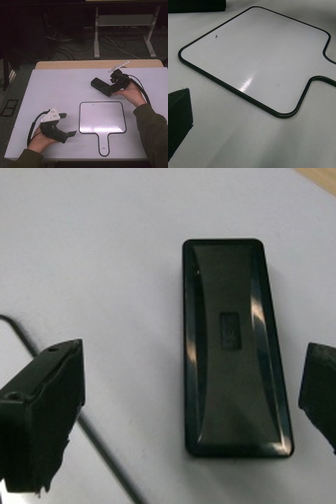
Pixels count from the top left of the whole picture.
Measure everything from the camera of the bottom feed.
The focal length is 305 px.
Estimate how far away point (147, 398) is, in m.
0.17
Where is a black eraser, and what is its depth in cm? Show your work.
Location: (232, 347)
Opposite edges: (185, 349), (277, 347)
Apparent size = sqrt((277 - 185)**2 + (349 - 347)**2) = 92 px
Physical size ~ 4.6 cm
Distance = focal length * physical size / apparent size = 305 * 4.6 / 92 = 15.2 cm
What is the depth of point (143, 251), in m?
0.21
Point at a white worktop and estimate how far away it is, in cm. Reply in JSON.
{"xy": [40, 237], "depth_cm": 22.4}
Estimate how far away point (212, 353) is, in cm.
15.0
